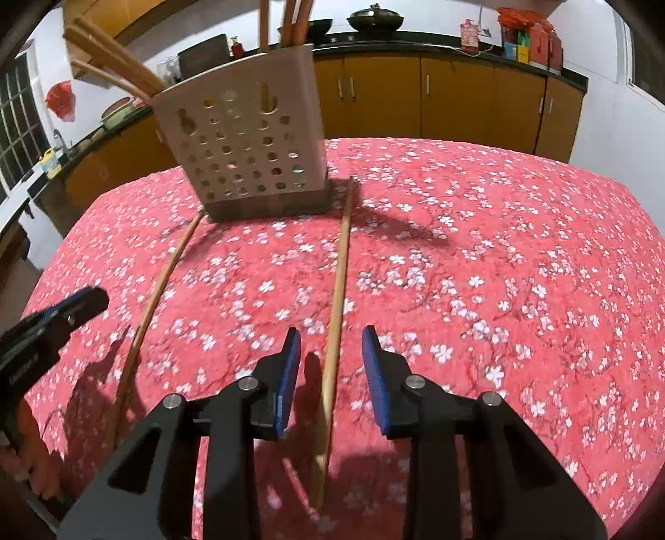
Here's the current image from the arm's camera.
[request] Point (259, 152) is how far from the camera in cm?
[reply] 18.3 cm, roughly.
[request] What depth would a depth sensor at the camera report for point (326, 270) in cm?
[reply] It's 18.3 cm away.
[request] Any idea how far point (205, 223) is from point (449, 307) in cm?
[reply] It's about 24.0 cm.
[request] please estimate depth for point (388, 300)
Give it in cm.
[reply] 16.1 cm.
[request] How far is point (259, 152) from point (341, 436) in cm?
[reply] Straight line: 20.2 cm.
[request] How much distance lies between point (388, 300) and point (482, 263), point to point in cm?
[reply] Best guess: 8.1 cm.
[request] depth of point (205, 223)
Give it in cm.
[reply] Estimated at 24.6 cm.
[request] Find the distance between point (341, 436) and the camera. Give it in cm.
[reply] About 11.2 cm from the camera.
